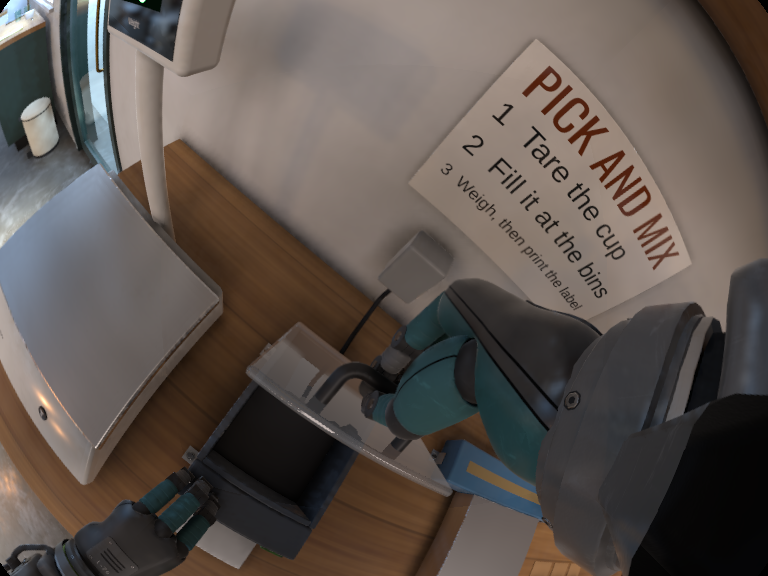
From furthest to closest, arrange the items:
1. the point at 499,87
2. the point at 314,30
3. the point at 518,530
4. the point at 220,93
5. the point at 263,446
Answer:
the point at 518,530 → the point at 220,93 → the point at 263,446 → the point at 314,30 → the point at 499,87

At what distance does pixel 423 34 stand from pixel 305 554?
0.642m

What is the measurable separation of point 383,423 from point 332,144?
0.333 m

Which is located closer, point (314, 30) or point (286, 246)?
point (314, 30)

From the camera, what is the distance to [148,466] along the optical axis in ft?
0.736

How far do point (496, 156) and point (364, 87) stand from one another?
16.4 centimetres

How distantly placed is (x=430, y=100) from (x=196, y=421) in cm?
47.4

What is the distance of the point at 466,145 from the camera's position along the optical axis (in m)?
0.260

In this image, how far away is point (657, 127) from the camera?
14.6 centimetres

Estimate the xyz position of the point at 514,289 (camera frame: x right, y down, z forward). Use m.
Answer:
(0.177, 0.002, 0.360)

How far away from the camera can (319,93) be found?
11.30 inches

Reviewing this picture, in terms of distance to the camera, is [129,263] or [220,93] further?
[220,93]

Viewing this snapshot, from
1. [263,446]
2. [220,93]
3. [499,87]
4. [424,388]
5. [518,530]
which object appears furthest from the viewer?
[518,530]

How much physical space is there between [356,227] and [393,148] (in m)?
0.143

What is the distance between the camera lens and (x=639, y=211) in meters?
0.204

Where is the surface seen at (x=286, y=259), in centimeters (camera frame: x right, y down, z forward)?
(-16.5, -4.8, 46.1)

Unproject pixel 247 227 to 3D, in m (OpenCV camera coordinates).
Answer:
(-0.237, -0.105, 0.448)

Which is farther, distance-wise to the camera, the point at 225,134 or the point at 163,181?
the point at 225,134

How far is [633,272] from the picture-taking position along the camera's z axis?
24.7 centimetres

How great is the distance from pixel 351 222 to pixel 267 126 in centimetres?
19.9

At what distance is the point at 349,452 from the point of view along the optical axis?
0.300m

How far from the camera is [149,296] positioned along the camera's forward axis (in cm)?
23.8

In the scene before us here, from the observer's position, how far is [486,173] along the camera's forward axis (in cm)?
27.1
